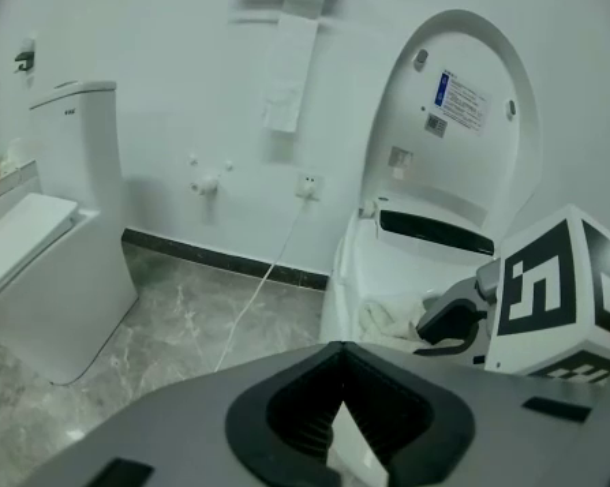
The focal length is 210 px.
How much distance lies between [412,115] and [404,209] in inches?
7.75

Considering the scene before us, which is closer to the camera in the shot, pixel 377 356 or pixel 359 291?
pixel 377 356

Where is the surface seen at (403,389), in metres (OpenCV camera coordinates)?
(0.033, 0.052, 0.058)

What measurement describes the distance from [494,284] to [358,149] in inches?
22.07

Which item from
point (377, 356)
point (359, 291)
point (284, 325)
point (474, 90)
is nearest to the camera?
point (377, 356)

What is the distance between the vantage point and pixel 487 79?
28.3 cm

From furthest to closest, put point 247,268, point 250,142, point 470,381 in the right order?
1. point 247,268
2. point 250,142
3. point 470,381

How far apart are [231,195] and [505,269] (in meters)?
0.761

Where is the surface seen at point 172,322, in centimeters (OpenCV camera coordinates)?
(-47.0, 27.2, 65.1)

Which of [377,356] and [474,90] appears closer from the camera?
[377,356]

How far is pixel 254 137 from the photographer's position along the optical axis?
0.602m

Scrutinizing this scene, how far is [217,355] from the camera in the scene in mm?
589

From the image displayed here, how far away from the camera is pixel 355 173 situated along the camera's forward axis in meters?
0.605

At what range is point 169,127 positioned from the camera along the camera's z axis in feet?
2.040

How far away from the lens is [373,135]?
31.9 centimetres

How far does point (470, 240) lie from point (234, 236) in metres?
0.777

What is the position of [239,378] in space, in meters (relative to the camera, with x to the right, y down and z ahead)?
(-0.028, 0.054, 0.073)

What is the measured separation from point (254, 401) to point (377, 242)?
33.1 cm

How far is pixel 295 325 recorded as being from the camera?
72.2 cm

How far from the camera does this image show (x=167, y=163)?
693mm

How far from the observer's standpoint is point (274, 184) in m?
0.671

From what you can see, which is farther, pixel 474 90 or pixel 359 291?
pixel 474 90

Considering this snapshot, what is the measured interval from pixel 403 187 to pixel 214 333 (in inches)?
28.05
